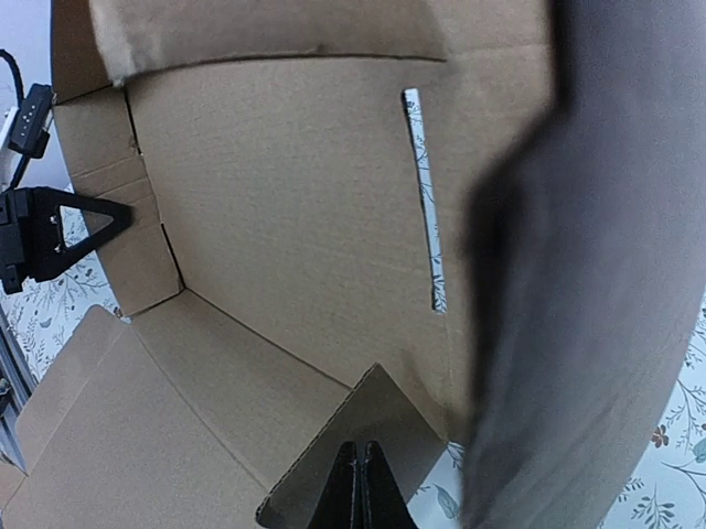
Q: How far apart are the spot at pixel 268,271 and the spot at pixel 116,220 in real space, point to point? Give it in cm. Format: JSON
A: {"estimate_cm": 15.5}
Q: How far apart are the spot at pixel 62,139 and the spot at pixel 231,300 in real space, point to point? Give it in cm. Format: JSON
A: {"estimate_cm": 17.6}
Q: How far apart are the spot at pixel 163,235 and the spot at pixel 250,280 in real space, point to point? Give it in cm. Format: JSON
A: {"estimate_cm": 12.9}
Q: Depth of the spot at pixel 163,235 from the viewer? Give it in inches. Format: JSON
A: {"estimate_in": 10.8}
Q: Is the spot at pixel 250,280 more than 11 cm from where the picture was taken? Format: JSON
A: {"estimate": true}
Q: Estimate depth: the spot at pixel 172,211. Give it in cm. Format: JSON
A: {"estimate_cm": 24.6}
